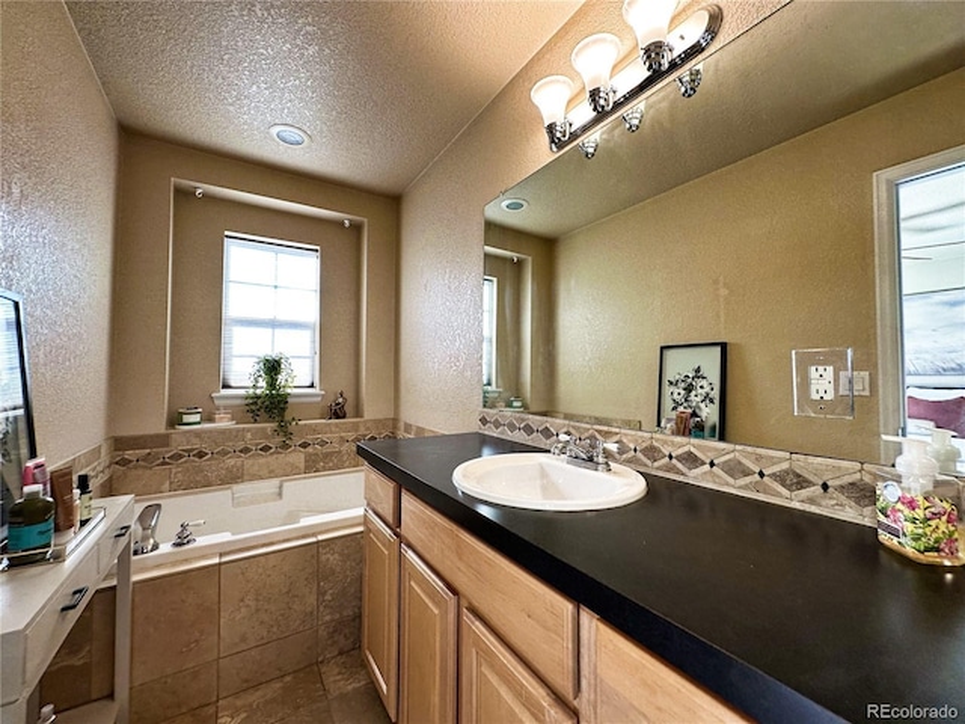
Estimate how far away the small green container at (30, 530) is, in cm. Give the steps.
Opposite edges: (32, 484), (29, 563)
Real size: about 17.7 cm
Size in pixels = sqrt((32 - 29)^2 + (563 - 484)^2) = 79 px
Focal length: about 400 px
Distance from the camera = focal length * real size / size in pixels = 400 * 17.7 / 79 = 89.6 cm
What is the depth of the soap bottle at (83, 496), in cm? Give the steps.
Opposite edges: (83, 472), (86, 523)
Real size: about 14.5 cm
Size in pixels = sqrt((86 - 83)^2 + (523 - 472)^2) = 51 px
Distance from the camera = focal length * real size / size in pixels = 400 * 14.5 / 51 = 113.7 cm
